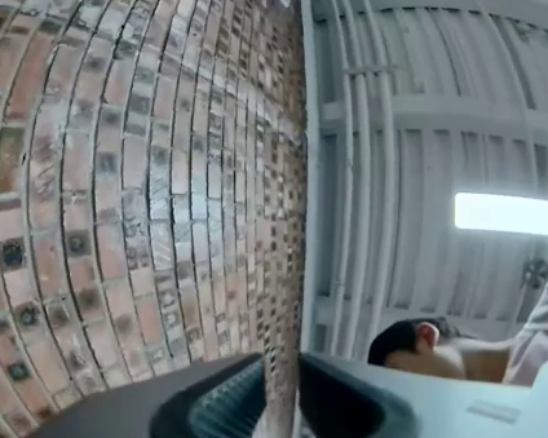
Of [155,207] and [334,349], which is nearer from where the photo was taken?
[155,207]

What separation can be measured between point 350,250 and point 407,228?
569mm

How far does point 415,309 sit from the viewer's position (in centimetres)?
131.0

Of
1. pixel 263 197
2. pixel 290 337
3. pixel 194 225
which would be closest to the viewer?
pixel 194 225

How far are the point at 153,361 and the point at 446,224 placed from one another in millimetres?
1906

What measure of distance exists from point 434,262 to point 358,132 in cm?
115.0

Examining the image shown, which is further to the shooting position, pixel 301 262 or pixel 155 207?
pixel 301 262

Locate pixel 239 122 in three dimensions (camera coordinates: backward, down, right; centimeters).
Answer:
(-67.1, -34.4, -11.7)

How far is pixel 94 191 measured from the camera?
0.975 feet

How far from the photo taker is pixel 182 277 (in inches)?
18.28

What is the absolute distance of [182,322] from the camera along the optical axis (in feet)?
1.46

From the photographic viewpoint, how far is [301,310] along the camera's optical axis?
1.19 m

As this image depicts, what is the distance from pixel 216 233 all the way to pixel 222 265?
0.353 ft

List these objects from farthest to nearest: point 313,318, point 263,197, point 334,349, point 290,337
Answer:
point 313,318 > point 334,349 > point 290,337 > point 263,197

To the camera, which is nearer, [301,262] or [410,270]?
[301,262]

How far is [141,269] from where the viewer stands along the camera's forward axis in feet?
1.21

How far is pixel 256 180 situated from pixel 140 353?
673 mm

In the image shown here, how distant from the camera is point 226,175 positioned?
618 mm

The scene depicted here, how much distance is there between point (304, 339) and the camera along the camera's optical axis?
4.003 ft

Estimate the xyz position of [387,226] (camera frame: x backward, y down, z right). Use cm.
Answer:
(-116.7, 2.9, 72.8)

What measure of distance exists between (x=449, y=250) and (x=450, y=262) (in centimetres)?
10.5

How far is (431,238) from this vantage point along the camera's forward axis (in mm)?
1292

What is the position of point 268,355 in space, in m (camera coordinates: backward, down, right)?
(-0.834, 0.696, -0.029)
